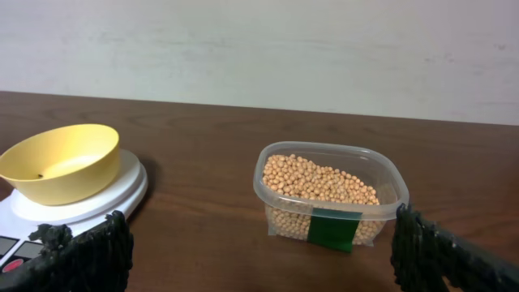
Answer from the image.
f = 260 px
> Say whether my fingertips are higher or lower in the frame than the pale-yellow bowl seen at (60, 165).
Lower.
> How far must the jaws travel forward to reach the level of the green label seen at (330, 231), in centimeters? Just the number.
13.4
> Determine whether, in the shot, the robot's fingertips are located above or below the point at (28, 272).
Above.
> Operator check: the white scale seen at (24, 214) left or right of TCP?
left
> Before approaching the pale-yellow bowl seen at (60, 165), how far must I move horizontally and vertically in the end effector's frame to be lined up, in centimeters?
left 24.5, down 8.6
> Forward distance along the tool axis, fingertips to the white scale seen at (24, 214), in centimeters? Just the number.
14.9
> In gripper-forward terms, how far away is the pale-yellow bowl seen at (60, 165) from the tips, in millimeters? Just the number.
209
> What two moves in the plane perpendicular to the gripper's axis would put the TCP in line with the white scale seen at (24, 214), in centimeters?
left 25.0, down 11.2
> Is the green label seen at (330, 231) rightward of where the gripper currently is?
Yes.
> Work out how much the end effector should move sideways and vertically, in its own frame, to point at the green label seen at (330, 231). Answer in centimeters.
right 7.3, down 11.9
